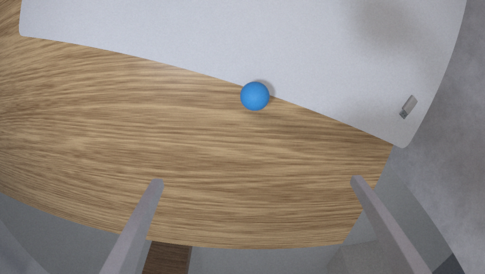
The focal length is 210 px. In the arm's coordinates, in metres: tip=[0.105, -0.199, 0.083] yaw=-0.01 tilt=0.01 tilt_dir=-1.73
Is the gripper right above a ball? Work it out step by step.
Ball: at (254, 96)
Going straight down, the gripper lands at: (251, 107)
Offset right in the image ≈ 0.003 m
Offset up in the image ≈ 0.013 m
Image right, in the arm's axes = (cos(yaw), sin(yaw)) = (cos(-0.01), sin(-0.01)) = (1.000, -0.010)
Image up, in the arm's axes = (-sin(yaw), cos(yaw)) = (0.010, 1.000)
Move = offset right × image right + offset up × image up = 0.003 × (1.000, -0.010) + 0.013 × (0.010, 1.000) = (0.003, 0.013) m
New position = tip + move = (0.105, -0.199) + (0.003, 0.013) = (0.108, -0.186) m
Distance to move = √(0.003² + 0.013²) = 0.013 m
Lined up (within 0.02 m)? 0.013 < 0.02, so yes
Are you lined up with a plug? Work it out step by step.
Plug: at (408, 107)
Going straight down, the gripper lands at: (251, 107)
Offset right in the image ≈ 0.224 m
Offset up in the image ≈ 0.001 m
Image right, in the arm's axes = (cos(yaw), sin(yaw)) = (cos(-0.01), sin(-0.01)) = (1.000, -0.010)
Image up, in the arm's axes = (-sin(yaw), cos(yaw)) = (0.010, 1.000)
Move = offset right × image right + offset up × image up = 0.224 × (1.000, -0.010) + 0.001 × (0.010, 1.000) = (0.224, -0.001) m
New position = tip + move = (0.105, -0.199) + (0.224, -0.001) = (0.329, -0.200) m
Distance to move = √(0.224² + (-0.001)²) = 0.224 m
Lined up (within 0.02 m)? 0.224 ≥ 0.02, so no
